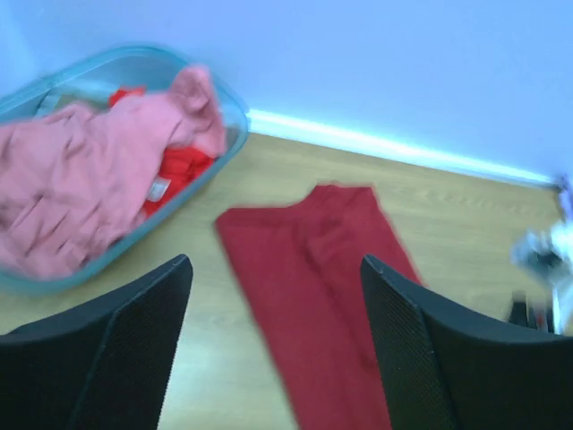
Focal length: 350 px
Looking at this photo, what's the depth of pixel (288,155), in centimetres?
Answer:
57.0 cm from the camera.
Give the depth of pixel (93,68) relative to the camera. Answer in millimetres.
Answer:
The camera is 498 mm from pixel (93,68).
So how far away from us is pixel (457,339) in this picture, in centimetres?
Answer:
I'd estimate 6.5 cm.
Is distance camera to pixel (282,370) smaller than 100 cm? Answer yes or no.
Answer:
Yes.
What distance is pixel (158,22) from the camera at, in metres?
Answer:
Depth: 0.473 m.
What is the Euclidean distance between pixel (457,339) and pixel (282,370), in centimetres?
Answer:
They're about 38.7 cm apart.
